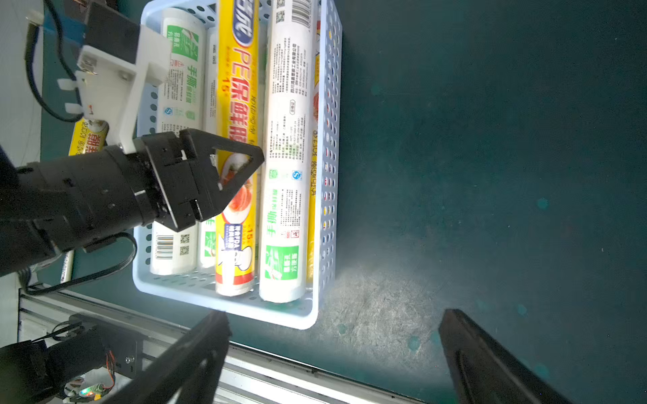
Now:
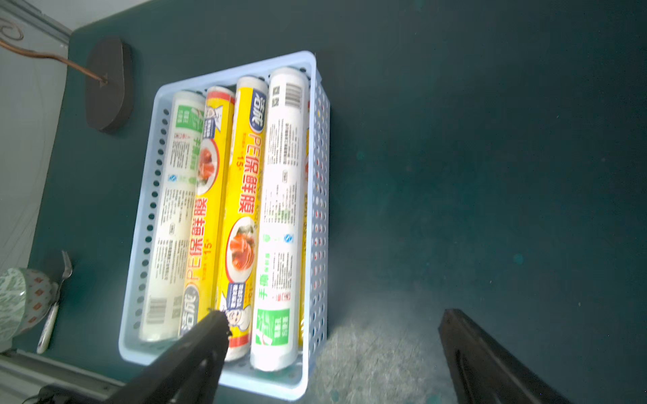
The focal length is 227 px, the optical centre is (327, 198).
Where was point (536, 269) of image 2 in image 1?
[560, 213]
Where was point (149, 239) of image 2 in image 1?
hidden
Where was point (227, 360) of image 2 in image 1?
[238, 293]
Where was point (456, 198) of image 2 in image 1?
[481, 137]
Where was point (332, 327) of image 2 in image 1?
[340, 268]
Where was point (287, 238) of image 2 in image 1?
[295, 175]
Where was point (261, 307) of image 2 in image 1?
[270, 244]
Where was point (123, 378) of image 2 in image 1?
[143, 310]
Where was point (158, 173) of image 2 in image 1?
[154, 107]
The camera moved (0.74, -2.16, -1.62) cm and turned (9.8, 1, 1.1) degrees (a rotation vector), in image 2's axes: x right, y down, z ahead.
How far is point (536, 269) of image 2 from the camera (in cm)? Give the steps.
Same point in image 1: (560, 213)
Lens distortion: small
With the camera's turn undone = (560, 213) rotated by (-9.8, -1, -1.1) degrees = (558, 248)
Disparity in x = 558 - 536 = 22 px
Pixels from centre = 558 - 327 = 231 px
Depth = (focal length · move right - pixels from centre · move ahead) / disparity = (227 · 0.74 - 231 · (-1.62)) / 22 = (167.98 - (-374.22)) / 22 = 542.2 / 22 = 24.6 cm
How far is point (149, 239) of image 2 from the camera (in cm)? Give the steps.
Same point in image 1: hidden, so can't triangulate
Depth by eye ≈ 31.6 cm
